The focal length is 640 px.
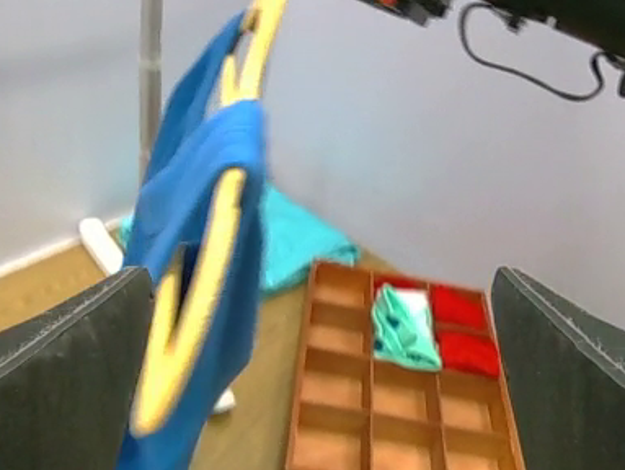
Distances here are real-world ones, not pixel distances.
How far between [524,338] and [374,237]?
0.979 meters

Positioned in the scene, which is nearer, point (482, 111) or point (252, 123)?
point (252, 123)

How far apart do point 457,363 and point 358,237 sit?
14.34 inches

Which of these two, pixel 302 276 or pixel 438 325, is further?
pixel 302 276

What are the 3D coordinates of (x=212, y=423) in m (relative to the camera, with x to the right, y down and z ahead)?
(-0.112, 0.214, 0.745)

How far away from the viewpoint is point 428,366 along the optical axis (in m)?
0.796

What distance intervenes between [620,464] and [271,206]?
0.982 meters

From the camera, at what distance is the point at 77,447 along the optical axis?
11.3 cm

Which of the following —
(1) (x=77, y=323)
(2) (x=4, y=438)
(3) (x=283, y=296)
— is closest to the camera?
(2) (x=4, y=438)

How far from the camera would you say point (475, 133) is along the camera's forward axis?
2.955ft

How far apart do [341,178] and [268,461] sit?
520 millimetres

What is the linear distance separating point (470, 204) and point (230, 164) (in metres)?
0.764

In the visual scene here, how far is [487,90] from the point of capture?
86.5cm

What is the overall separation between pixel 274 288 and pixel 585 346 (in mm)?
828

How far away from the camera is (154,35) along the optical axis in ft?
1.990

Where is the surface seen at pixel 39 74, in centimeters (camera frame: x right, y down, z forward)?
(-32.6, -19.3, 77.3)

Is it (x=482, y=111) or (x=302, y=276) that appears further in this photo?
(x=302, y=276)

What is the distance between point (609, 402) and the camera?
0.082 metres

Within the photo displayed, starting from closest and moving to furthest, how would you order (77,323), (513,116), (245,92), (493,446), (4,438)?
(4,438)
(77,323)
(245,92)
(493,446)
(513,116)

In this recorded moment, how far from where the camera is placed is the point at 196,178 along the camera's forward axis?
0.252 m

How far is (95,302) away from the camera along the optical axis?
0.399 ft

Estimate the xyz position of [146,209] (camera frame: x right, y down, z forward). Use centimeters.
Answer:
(-7.6, -1.2, 29.6)

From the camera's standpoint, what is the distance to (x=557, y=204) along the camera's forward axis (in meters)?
0.865
